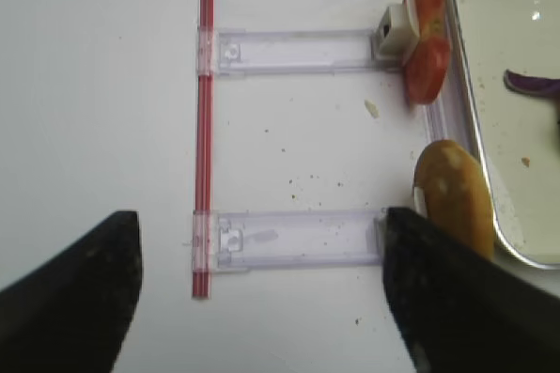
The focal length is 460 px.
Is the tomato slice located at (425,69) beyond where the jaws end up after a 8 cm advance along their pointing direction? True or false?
True.
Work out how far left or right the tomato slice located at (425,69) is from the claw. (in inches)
4.2 to the right
